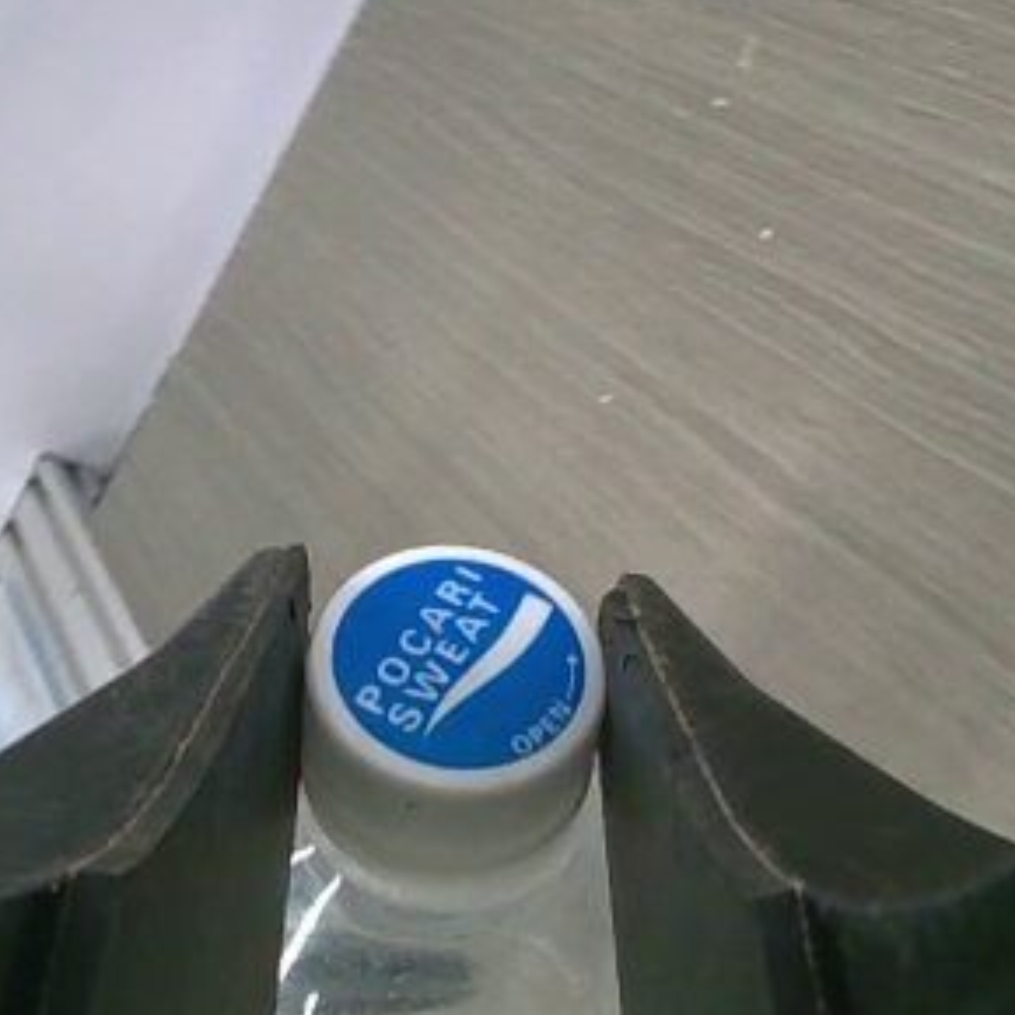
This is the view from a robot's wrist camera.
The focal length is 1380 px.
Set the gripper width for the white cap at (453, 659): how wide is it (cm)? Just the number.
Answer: 2.6
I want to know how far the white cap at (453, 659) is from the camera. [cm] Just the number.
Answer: 13.1
